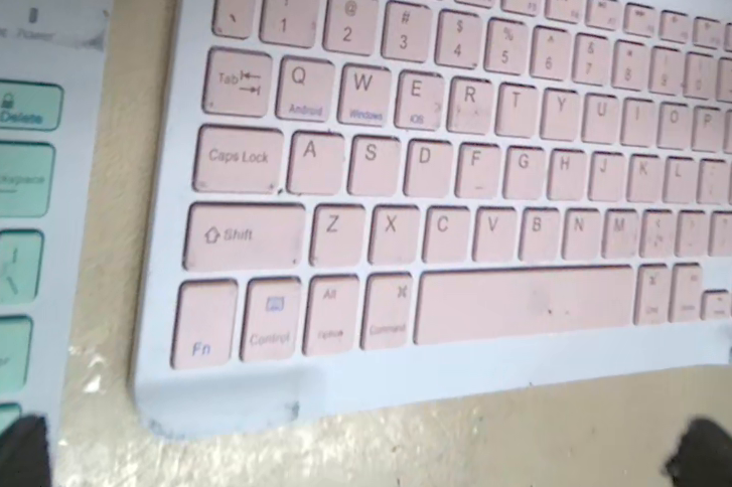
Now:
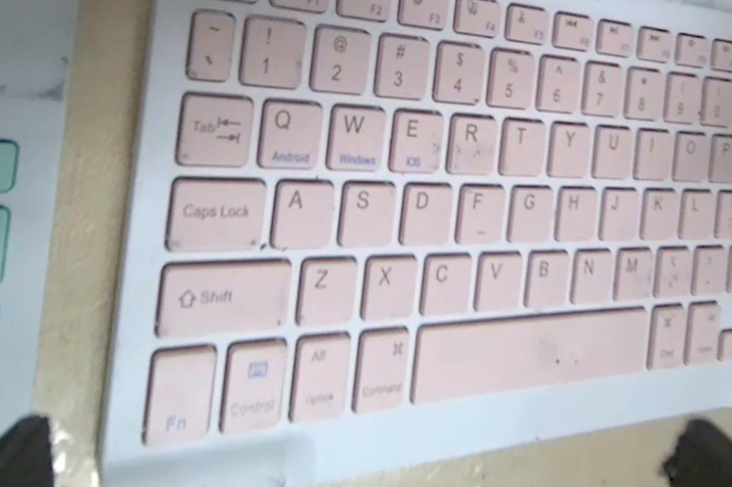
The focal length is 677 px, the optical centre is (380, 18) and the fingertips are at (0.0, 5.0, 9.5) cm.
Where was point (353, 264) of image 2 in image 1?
[362, 211]
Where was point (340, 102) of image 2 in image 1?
[351, 61]
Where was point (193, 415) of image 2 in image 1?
[216, 342]
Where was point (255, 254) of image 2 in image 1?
[273, 197]
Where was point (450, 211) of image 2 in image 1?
[450, 167]
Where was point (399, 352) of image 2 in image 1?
[403, 295]
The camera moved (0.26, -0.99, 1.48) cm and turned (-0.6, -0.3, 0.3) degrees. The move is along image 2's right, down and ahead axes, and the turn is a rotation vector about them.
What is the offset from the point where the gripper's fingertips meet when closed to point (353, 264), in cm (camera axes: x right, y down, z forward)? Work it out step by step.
Match in image 1: (362, 211)
Lens distortion: small
Without the rotation = (362, 211) rotated by (0.6, 0.3, -0.3) degrees = (367, 203)
Shift in y = 203 - 264 = -61 px
Pixels from centre = 203 - 18 = 185 px
Depth = (focal length * move down - pixels from centre * move ahead) / shift = (677 * (-0.99) - 185 * 1.48) / (-61) = (-670.23 - 273.8) / (-61) = -944.03 / (-61) = 15.5 cm
Right of the camera ~ -0.6 cm
Down from the camera ~ 5.3 cm
From the fingertips = (right, down, depth) - fingertips = (-0.6, 5.3, 15.5) - (0.0, 5.0, 9.5) = (-0.6, 0.3, 6.0) cm
Between the fingers? no
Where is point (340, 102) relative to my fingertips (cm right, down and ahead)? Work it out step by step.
Match in image 1: (351, 61)
Lens distortion: small
Without the rotation = (351, 61) rotated by (0.6, 0.3, -0.3) degrees = (355, 54)
Shift in y = 54 - 102 = -48 px
Pixels from centre = 54 - 18 = 36 px
Depth = (focal length * move down - pixels from centre * move ahead) / shift = (677 * (-0.99) - 36 * 1.48) / (-48) = (-670.23 - 53.28) / (-48) = -723.51 / (-48) = 15.1 cm
Right of the camera ~ -0.9 cm
Down from the camera ~ 1.7 cm
From the fingertips = (right, down, depth) - fingertips = (-0.9, 1.7, 15.1) - (0.0, 5.0, 9.5) = (-0.9, -3.3, 5.6) cm
Between the fingers? no
